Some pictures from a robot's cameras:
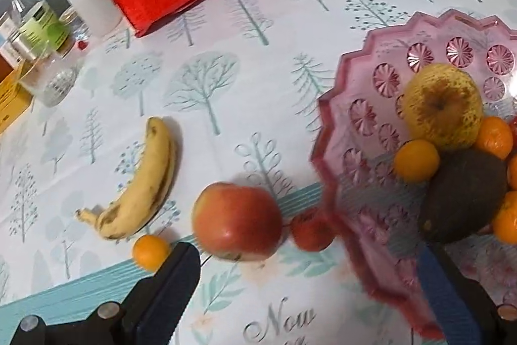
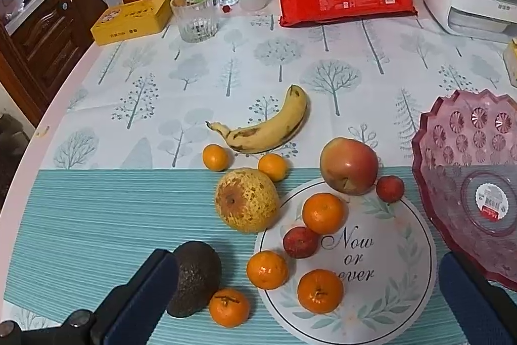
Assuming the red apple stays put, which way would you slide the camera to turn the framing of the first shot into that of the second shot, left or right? left
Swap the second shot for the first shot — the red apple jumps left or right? left
